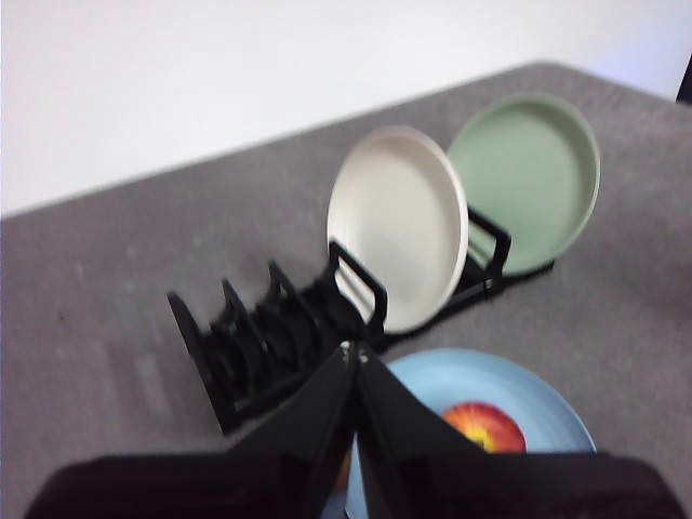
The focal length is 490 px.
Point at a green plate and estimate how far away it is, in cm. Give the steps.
Pixel: (524, 154)
Edge pixels: (474, 207), (596, 145)
Span in pixels = √((596 - 474)² + (207 - 145)²) = 137 px
Actual span ≈ 14.4 cm
Distance from the camera = focal length × actual span / span in pixels = 490 × 14.4 / 137 = 51.5 cm
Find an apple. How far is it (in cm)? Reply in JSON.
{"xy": [481, 422], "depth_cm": 37.0}
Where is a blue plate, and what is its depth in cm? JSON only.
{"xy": [443, 377], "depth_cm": 46.5}
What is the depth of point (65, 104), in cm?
68.8
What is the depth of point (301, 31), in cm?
80.5
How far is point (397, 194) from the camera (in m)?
0.499
